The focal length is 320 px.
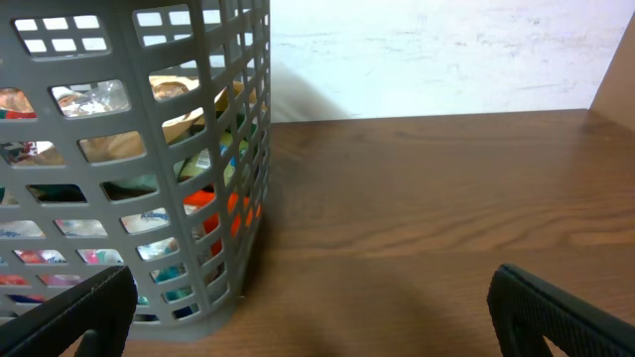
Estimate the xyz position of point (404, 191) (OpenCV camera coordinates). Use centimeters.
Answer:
(11.8, 2.0, 42.5)

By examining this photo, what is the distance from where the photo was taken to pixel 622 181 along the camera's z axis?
16.58 inches

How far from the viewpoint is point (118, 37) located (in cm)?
11.4

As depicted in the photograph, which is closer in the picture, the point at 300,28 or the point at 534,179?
the point at 534,179

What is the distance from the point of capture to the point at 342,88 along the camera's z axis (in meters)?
0.60

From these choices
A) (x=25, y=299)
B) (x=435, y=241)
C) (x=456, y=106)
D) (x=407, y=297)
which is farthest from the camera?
(x=456, y=106)

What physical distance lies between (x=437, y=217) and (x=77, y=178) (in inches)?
13.65

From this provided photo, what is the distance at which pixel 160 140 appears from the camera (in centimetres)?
14.1

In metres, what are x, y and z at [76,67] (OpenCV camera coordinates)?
(-0.086, -0.039, 0.115)

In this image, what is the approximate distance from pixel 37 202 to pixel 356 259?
261 millimetres

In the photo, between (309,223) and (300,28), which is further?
(300,28)

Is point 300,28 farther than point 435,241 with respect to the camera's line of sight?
Yes

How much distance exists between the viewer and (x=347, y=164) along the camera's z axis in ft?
1.61

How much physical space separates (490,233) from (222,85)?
0.32 meters

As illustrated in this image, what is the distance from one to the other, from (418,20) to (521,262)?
0.41 meters

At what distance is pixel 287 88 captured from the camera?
0.59 m

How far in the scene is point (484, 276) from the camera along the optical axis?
0.31m

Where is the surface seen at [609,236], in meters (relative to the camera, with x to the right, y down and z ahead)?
(0.315, 0.064, 0.341)

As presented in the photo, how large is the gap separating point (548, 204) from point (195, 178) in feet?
1.35

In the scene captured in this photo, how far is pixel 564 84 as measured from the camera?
0.60 metres

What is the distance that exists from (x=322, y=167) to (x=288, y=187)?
71 millimetres

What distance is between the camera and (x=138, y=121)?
13.2 cm

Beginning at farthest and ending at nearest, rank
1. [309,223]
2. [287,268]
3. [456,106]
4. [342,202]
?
[456,106], [342,202], [309,223], [287,268]
